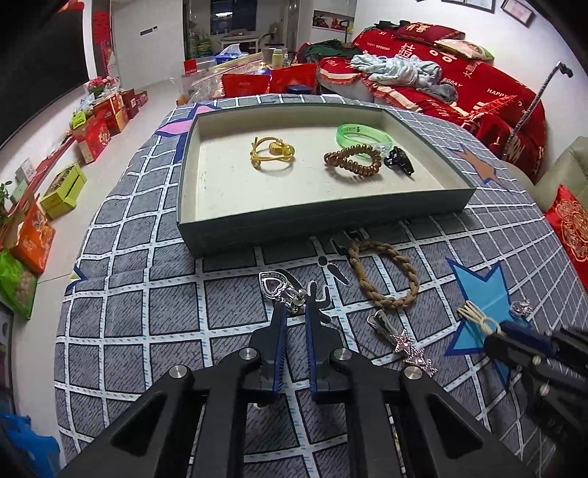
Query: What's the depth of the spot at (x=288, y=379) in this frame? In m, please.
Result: 0.112
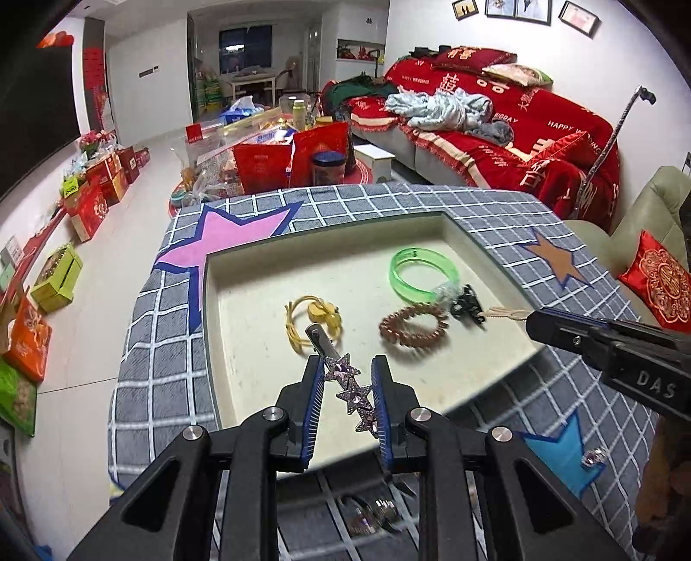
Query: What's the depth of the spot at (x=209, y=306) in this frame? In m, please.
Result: 0.211
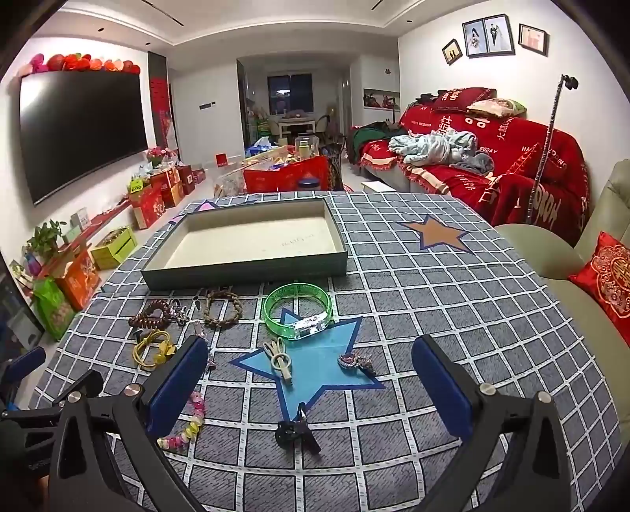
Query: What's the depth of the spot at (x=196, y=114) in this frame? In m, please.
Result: 3.671
